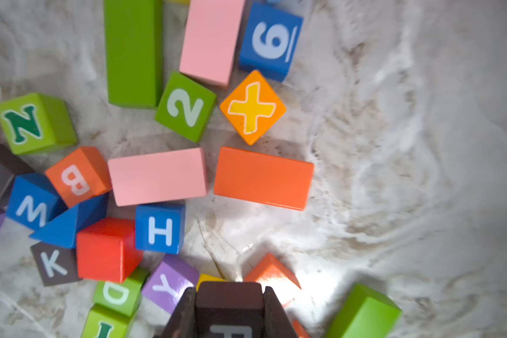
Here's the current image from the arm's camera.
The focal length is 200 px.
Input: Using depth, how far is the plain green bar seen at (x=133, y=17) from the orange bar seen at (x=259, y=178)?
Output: 10.9 cm
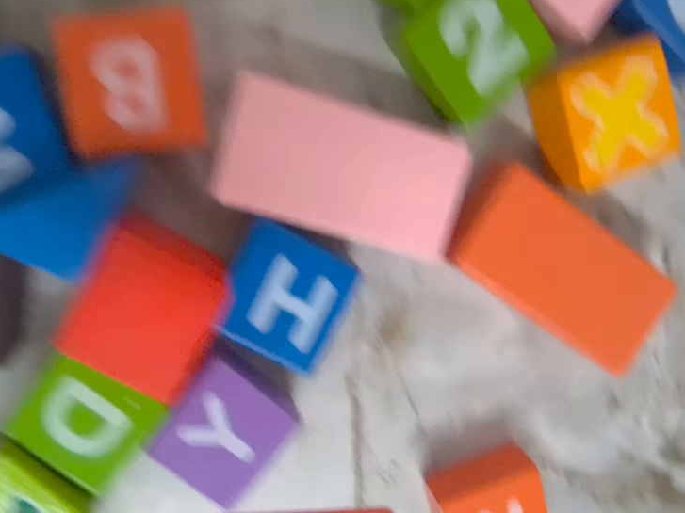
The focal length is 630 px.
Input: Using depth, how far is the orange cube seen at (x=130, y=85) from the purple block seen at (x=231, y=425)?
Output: 8.3 cm
